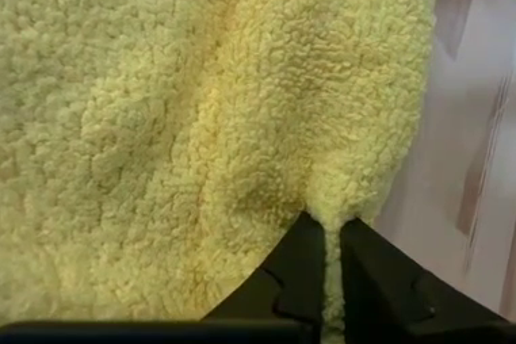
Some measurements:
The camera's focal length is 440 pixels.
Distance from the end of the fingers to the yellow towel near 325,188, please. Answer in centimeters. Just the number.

1.3

